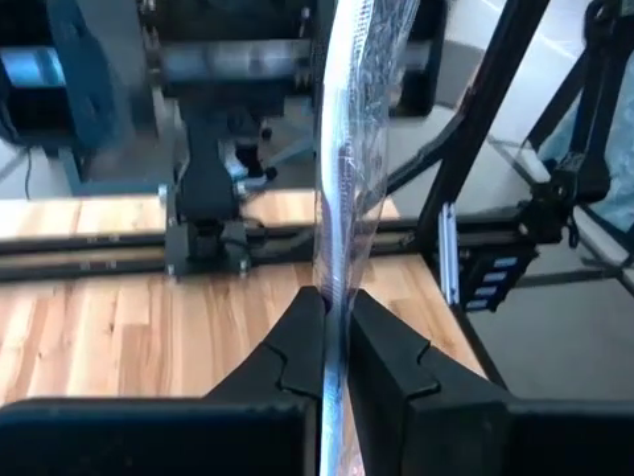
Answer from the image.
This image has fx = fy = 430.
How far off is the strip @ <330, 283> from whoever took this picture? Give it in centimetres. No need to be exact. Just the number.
10
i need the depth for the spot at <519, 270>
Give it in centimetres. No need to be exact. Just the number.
83
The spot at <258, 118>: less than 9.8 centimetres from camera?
Nope
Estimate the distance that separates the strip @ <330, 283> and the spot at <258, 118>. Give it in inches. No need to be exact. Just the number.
5
